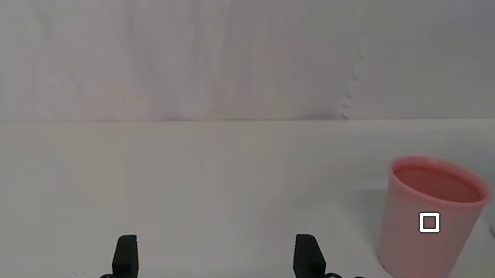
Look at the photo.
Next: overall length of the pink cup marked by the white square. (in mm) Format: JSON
{"answer_mm": 107}

